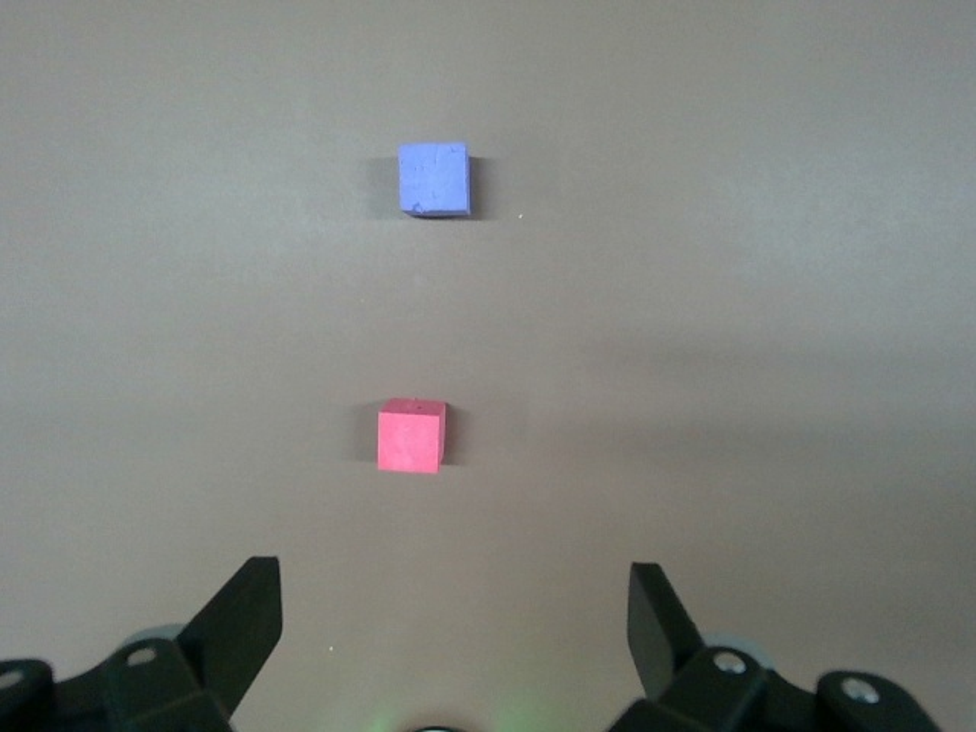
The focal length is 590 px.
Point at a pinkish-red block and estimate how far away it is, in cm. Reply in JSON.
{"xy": [412, 423], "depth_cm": 57.2}
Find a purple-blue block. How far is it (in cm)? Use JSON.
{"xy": [435, 174], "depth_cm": 53.1}
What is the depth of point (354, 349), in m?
0.622
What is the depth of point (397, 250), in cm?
60.3
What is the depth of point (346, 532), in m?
0.658
